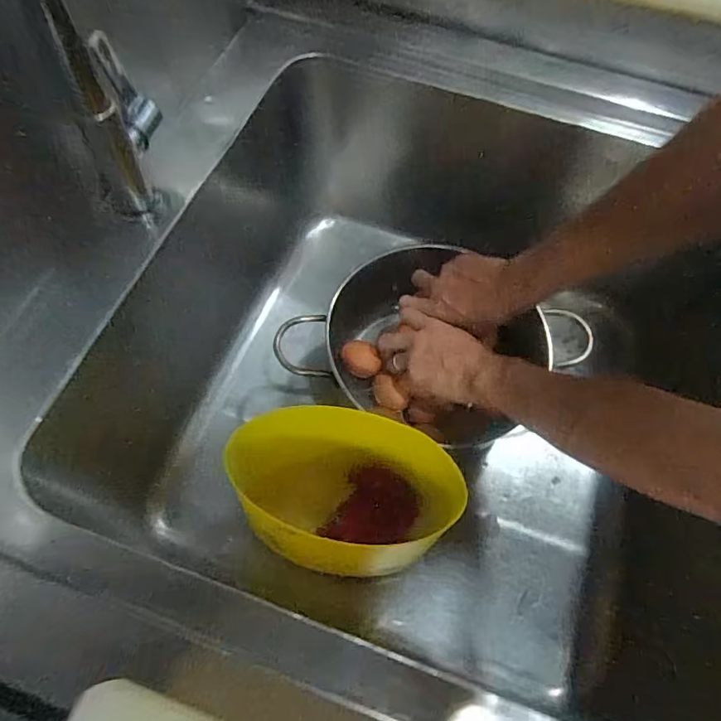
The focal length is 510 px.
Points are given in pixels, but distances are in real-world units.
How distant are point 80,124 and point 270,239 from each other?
32.7cm

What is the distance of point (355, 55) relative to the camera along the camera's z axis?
533 mm

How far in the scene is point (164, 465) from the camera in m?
0.56

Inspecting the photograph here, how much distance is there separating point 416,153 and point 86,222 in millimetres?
418

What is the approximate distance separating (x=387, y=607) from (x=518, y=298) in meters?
0.35

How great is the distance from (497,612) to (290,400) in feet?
1.11

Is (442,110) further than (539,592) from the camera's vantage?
Yes

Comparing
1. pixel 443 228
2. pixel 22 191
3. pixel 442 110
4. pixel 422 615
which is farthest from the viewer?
pixel 443 228

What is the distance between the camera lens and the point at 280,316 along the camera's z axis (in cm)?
69.0

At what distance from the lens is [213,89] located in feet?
1.65

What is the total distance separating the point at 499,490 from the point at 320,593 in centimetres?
23.9

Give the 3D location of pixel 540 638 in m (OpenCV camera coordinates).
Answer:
(0.185, 0.286, 0.522)

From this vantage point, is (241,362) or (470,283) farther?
(241,362)

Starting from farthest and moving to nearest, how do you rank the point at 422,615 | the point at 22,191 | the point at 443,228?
the point at 443,228 → the point at 422,615 → the point at 22,191

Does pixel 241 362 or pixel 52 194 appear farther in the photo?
pixel 241 362

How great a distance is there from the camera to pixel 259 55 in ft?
1.75

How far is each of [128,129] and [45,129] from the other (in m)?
0.06

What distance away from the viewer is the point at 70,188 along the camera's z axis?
38.9 cm

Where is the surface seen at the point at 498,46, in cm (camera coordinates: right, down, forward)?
(14.1, -32.0, 51.9)

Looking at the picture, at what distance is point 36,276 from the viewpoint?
1.296ft

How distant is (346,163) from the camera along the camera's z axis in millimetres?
659

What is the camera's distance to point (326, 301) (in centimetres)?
71.5

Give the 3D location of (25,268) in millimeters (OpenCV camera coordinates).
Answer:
(-257, -70, 390)
